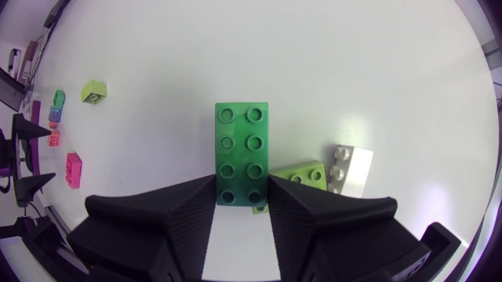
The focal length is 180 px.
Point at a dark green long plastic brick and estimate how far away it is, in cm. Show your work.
Position in the image: (241, 141)
Endpoints: (241, 103), (241, 206)
Apparent span = 206 - 103 = 103 px
Real span ≈ 6.5 cm
Depth = focal length * real span / apparent span = 180 * 6.5 / 103 = 11.4 cm
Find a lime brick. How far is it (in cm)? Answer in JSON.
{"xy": [302, 174], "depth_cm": 12.9}
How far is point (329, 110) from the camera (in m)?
0.143
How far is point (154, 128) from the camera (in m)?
0.174
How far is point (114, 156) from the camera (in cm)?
18.7
